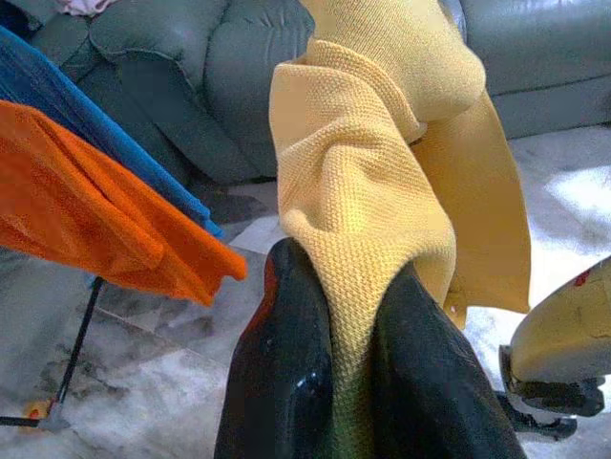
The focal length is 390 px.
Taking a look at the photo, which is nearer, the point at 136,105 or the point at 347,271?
the point at 347,271

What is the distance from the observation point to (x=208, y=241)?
68.3 cm

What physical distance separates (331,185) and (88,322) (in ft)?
3.865

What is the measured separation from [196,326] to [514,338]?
753 mm

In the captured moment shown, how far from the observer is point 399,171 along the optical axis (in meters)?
0.100

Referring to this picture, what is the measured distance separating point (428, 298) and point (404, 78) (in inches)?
3.02

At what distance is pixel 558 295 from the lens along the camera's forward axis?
0.380 metres

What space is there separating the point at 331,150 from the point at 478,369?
0.060 meters

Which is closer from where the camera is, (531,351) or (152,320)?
(531,351)

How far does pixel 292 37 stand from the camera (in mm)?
800

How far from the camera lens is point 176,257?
27.08 inches

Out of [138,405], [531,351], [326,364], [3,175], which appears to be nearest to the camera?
[326,364]

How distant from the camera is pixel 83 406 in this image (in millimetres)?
939

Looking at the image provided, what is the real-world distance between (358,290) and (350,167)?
0.036 metres

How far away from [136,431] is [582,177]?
1.205m

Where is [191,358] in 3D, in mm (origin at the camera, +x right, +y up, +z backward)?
(-284, -308, -935)

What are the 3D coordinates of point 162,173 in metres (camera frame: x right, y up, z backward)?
(-0.252, 0.098, -0.667)

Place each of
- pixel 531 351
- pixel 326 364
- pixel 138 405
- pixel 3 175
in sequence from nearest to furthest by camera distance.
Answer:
1. pixel 326 364
2. pixel 531 351
3. pixel 3 175
4. pixel 138 405

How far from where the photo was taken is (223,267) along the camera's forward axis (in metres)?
0.744

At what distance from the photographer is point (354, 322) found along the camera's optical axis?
2.54 inches

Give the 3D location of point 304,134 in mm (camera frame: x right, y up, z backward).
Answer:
(-1, 28, -115)

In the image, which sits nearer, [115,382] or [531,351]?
[531,351]

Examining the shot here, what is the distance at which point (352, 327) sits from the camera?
0.211ft
